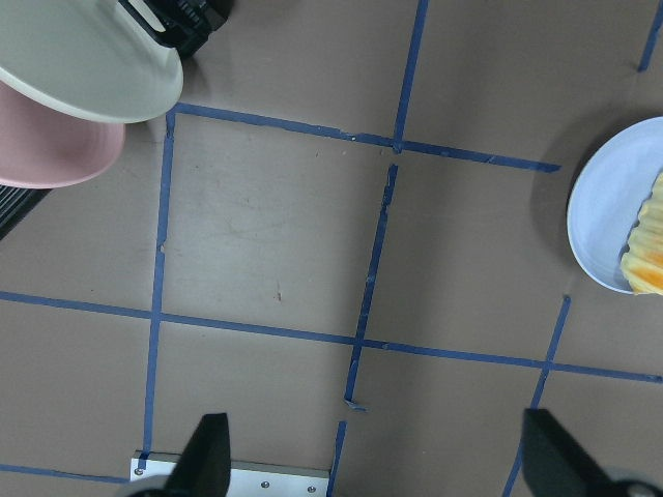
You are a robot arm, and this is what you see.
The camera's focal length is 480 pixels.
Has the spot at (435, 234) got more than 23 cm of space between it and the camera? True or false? true
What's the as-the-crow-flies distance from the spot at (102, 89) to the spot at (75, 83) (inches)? Approximately 1.0 in.
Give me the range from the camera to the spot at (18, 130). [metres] Maybe 0.404 m.
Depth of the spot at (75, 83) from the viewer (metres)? Roughly 0.370 m.
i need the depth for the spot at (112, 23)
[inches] It's roughly 17.6 in from the lens.
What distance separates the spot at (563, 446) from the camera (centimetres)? 12.1 cm, roughly.
